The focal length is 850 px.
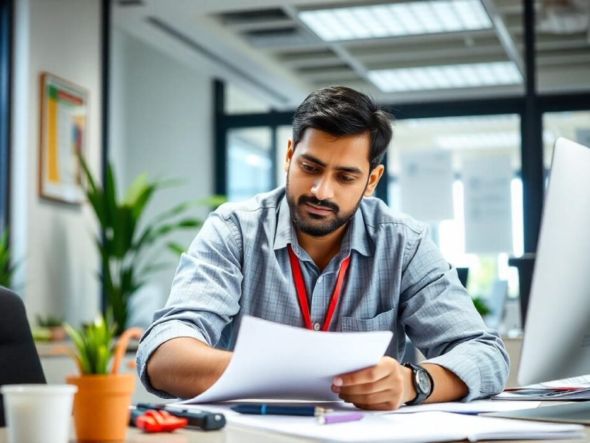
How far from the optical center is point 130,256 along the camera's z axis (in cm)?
574

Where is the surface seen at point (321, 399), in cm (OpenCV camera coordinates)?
(4, 27, 129)

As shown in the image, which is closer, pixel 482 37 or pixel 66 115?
pixel 66 115

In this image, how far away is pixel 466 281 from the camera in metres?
2.14

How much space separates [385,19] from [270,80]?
1427 mm

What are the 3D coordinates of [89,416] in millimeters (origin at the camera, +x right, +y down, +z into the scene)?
(-212, 200, 868)

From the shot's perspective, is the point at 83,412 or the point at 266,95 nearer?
the point at 83,412

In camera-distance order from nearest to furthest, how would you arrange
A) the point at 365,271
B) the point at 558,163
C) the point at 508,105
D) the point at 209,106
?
1. the point at 558,163
2. the point at 365,271
3. the point at 508,105
4. the point at 209,106

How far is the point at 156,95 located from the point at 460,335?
17.8 feet

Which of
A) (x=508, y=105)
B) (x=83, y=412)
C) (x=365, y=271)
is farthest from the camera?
(x=508, y=105)

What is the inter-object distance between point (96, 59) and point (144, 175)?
846 millimetres

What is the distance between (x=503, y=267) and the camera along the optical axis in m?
5.59

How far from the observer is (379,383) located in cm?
118

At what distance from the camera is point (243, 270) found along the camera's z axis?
1.73 metres

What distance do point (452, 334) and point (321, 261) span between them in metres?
0.34

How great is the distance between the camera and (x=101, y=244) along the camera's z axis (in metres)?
4.65

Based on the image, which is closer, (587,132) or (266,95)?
(587,132)

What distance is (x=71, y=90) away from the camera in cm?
469

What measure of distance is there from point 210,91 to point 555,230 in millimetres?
5707

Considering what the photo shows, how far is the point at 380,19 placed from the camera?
535 cm

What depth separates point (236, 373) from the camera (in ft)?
3.67

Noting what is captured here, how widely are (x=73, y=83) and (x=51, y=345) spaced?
1.75 meters

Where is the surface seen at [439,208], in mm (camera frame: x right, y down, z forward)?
(976, -89, 5719)
